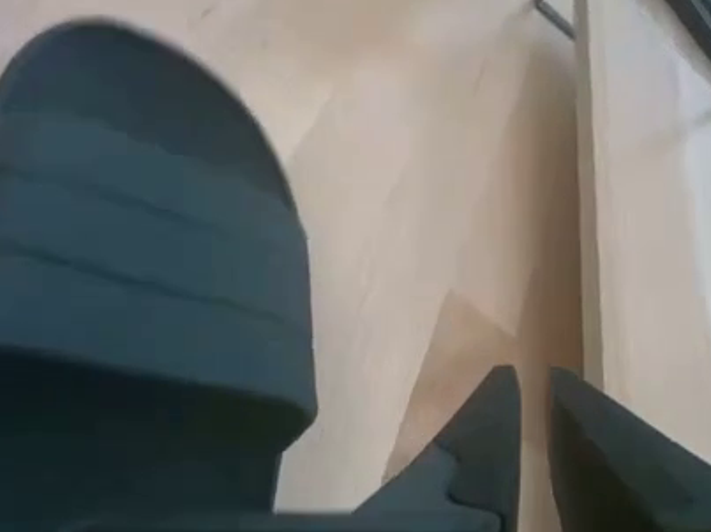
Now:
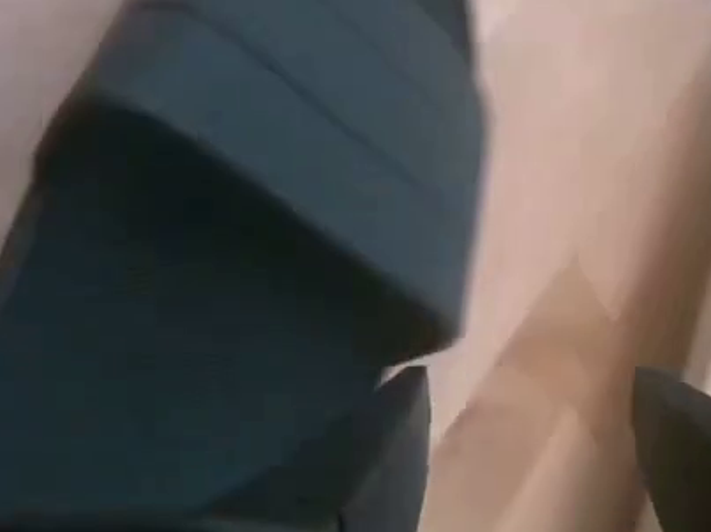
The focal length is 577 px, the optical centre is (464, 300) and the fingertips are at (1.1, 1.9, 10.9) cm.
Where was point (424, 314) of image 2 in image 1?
[287, 409]
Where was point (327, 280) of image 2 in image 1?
[180, 405]
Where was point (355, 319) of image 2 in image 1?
[223, 427]
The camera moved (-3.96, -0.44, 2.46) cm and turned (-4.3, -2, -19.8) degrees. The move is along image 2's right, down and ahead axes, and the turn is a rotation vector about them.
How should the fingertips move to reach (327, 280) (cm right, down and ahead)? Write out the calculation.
Match in image 1: (180, 405)
Lens distortion: small
Corrected for the turn = (180, 405) rotated by (4.3, 2, 19.8) degrees = (194, 264)
Shift in x = 194 - 327 = -133 px
Pixels from centre = 194 - 464 = -270 px
Depth = (focal length × move right - pixels from centre × move ahead) / shift = (577 × (-3.96) - (-270) × 2.46) / (-133) = (-2284.92 - (-664.2)) / (-133) = -1620.72 / (-133) = 12.2 cm
Right of the camera = (x - centre x) × depth / focal length = (327 - 464) × 12.2 / 577 = -2.9 cm
Down from the camera = (y - centre y) × depth / focal length = (280 - 300) × 12.2 / 577 = -0.4 cm
Offset = (right, down, depth) - fingertips = (-2.9, -0.4, 12.2) - (1.1, 1.9, 10.9) = (-4.0, -2.3, 1.3) cm
Between the fingers? no
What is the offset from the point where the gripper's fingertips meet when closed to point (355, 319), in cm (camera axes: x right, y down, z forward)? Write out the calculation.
Match in image 1: (223, 427)
Lens distortion: small
Corrected for the turn = (223, 427) rotated by (4.3, 2, 19.8) degrees = (227, 298)
Shift in x = 227 - 355 = -128 px
Pixels from centre = 227 - 464 = -237 px
Depth = (focal length × move right - pixels from centre × move ahead) / shift = (577 × (-3.96) - (-237) × 2.46) / (-128) = (-2284.92 - (-583.02)) / (-128) = -1701.9 / (-128) = 13.3 cm
Right of the camera = (x - centre x) × depth / focal length = (355 - 464) × 13.3 / 577 = -2.5 cm
Down from the camera = (y - centre y) × depth / focal length = (319 - 300) × 13.3 / 577 = 0.4 cm
Offset = (right, down, depth) - fingertips = (-2.5, 0.4, 13.3) - (1.1, 1.9, 10.9) = (-3.6, -1.5, 2.4) cm
Between the fingers? no
